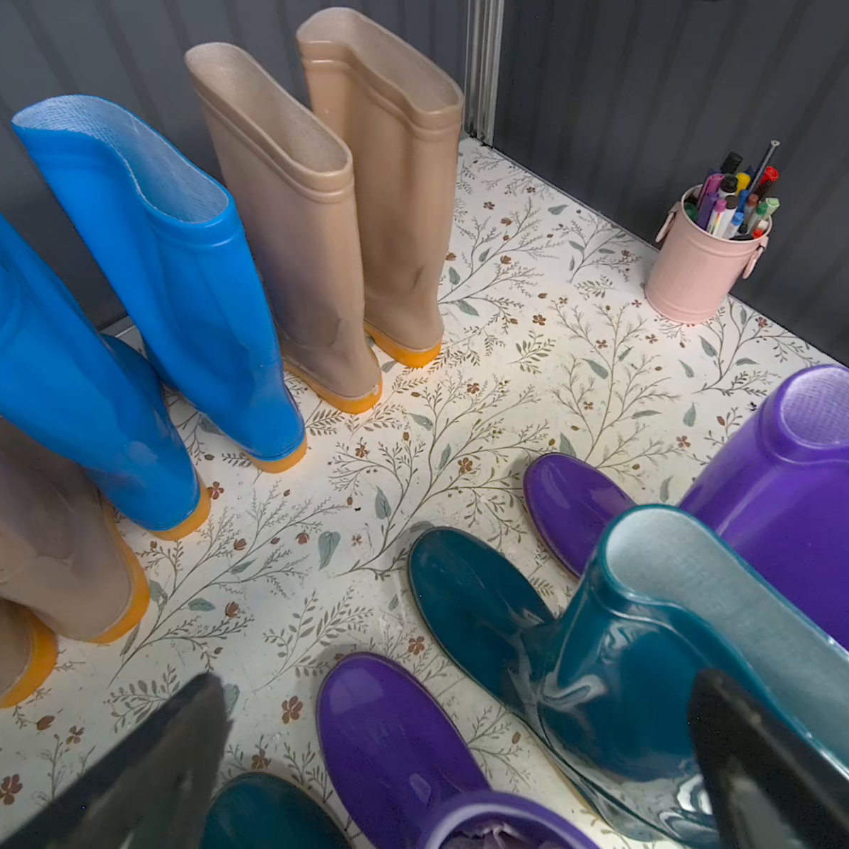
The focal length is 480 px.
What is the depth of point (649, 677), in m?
0.174
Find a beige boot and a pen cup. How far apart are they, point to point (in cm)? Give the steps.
Beige boot: at (281, 157), depth ≈ 27.6 cm
Pen cup: at (702, 263), depth ≈ 52.1 cm
Difference across the image ≈ 37.2 cm
Depth difference = 52.1 - 27.6 = 24.5 cm
Total distance = √(difference across the image² + depth difference²) = √(37.2² + 24.5²) = 44.5 cm
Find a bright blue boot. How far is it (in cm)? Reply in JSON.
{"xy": [150, 210], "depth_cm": 24.2}
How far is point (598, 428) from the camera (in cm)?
50.7
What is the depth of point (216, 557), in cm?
42.4
